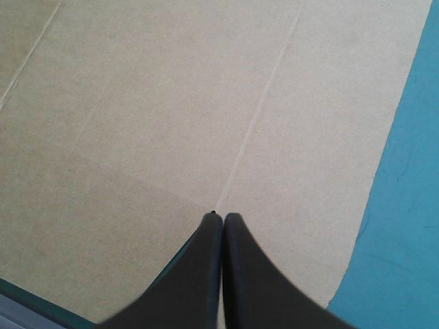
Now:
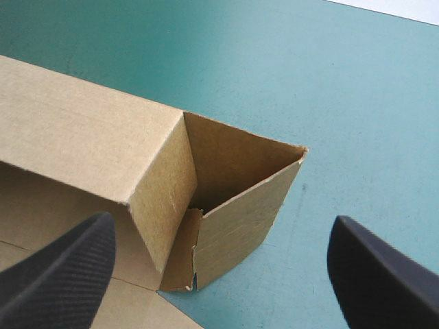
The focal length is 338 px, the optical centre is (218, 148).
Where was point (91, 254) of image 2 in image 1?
on the gripper
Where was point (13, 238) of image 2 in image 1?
out of view
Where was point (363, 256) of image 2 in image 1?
on the gripper
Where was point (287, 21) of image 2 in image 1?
out of view
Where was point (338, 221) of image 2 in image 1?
on the gripper
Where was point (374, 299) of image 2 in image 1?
on the gripper
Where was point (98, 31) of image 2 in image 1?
out of view
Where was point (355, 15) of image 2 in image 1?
out of view
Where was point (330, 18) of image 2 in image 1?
out of view
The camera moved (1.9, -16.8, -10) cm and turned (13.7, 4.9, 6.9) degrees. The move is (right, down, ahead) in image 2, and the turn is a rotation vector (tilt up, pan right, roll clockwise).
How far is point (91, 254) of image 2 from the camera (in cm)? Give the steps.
In image 1: it moves with the camera, so can't triangulate
Estimated depth ≈ 10.1 cm
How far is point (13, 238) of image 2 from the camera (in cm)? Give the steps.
In image 1: out of view, so can't triangulate
Estimated depth ≈ 40.4 cm
